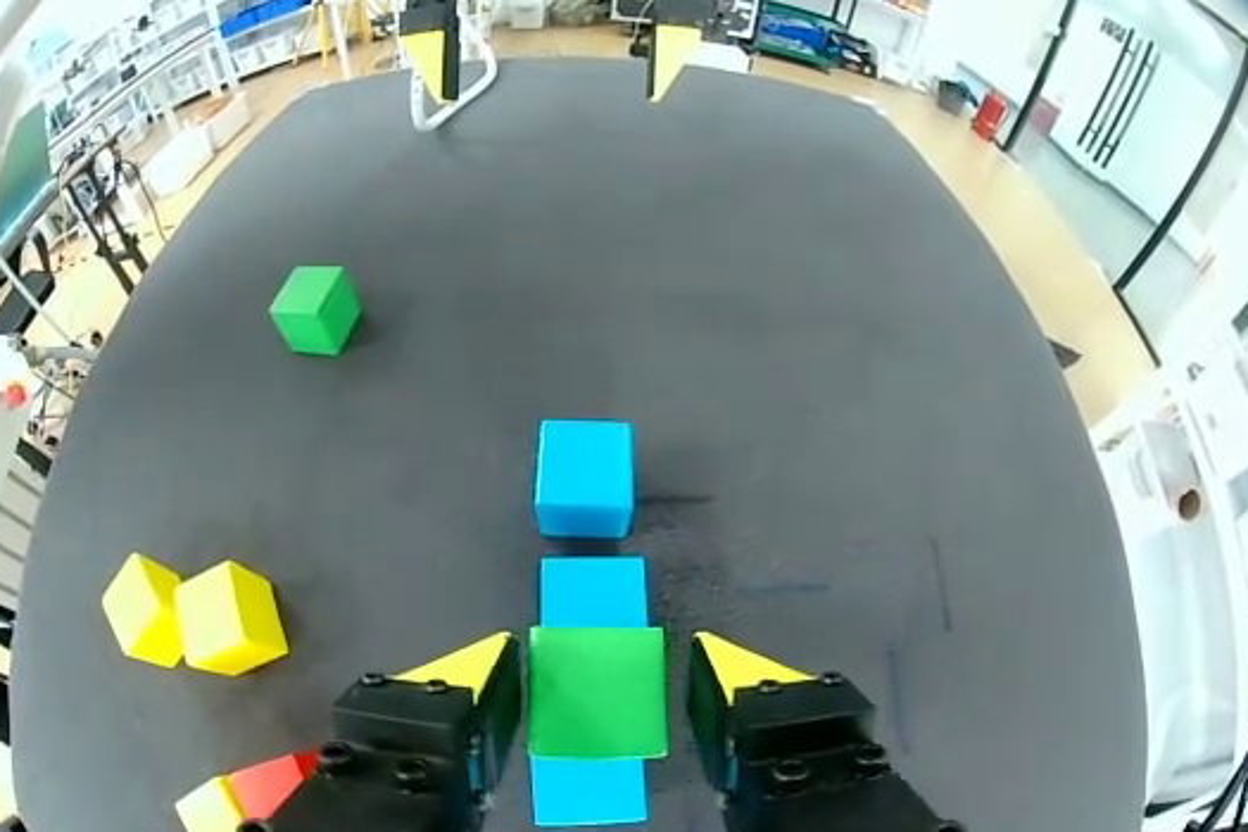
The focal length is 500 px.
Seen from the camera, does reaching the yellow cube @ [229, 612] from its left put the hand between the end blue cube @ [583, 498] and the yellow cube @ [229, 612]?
No
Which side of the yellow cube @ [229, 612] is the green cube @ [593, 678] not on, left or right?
Left
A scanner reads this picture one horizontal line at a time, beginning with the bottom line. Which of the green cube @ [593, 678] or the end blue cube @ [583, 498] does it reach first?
The green cube
